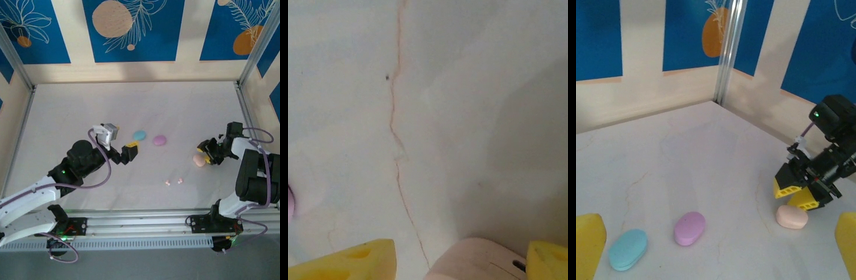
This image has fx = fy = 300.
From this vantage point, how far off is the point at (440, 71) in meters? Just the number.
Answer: 0.091
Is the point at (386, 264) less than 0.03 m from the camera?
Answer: no
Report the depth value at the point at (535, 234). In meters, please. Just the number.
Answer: 0.094
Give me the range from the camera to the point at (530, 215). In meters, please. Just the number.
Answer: 0.092
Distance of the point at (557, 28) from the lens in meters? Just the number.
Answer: 0.065
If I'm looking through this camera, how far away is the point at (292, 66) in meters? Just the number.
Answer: 0.145
